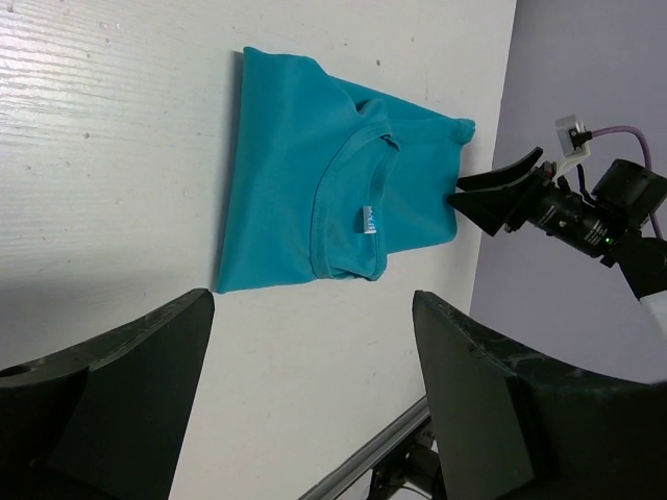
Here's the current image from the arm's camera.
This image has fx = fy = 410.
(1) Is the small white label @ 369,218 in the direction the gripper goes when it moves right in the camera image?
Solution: Yes
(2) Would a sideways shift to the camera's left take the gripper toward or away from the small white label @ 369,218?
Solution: Away from
